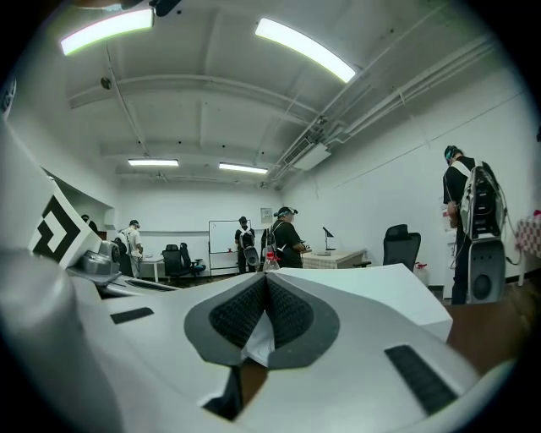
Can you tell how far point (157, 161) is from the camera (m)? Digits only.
2.05
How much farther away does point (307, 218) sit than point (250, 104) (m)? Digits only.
1.78
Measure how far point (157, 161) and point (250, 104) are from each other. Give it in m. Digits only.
2.16
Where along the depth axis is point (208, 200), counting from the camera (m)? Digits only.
3.74
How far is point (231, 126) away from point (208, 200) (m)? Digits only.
2.29
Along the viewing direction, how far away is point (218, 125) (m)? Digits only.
2.26
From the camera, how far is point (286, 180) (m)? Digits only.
4.42
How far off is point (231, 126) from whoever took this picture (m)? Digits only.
2.34
